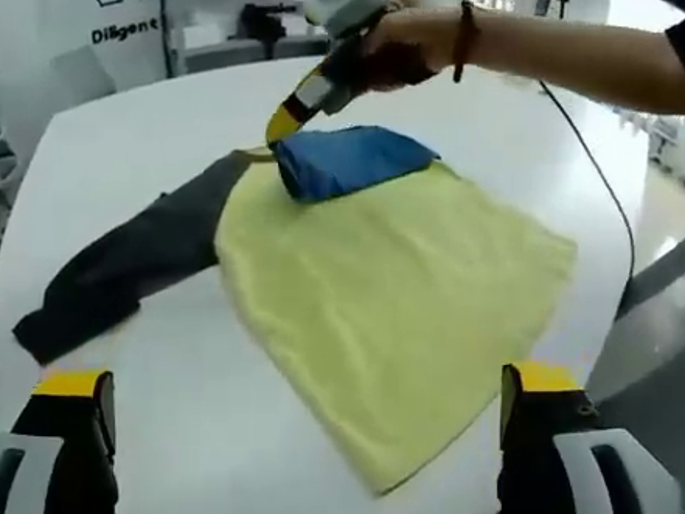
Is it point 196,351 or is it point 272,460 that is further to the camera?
point 196,351

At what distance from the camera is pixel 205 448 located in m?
0.175

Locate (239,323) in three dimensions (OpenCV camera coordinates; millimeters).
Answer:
(-80, 54, 250)

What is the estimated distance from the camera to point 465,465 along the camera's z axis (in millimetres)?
180

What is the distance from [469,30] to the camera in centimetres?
20.5

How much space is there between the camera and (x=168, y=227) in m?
0.316

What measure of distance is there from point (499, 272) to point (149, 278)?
1.119ft

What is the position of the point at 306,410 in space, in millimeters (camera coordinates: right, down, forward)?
(-22, 105, 206)

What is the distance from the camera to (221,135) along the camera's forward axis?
0.500 meters

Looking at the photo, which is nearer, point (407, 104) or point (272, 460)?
point (272, 460)

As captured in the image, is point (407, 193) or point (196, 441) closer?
point (196, 441)

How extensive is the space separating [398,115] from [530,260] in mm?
423

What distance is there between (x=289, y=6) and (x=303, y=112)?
9.534 feet

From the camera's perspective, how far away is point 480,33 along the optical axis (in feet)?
0.670

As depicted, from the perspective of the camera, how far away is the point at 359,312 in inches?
10.56

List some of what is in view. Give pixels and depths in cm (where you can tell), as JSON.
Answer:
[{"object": "white table", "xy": [148, 382], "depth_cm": 20.0}, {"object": "yellow garment", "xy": [404, 297], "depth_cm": 28.4}, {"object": "cable", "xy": [591, 163]}]

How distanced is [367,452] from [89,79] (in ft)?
6.817

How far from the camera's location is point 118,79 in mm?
1772
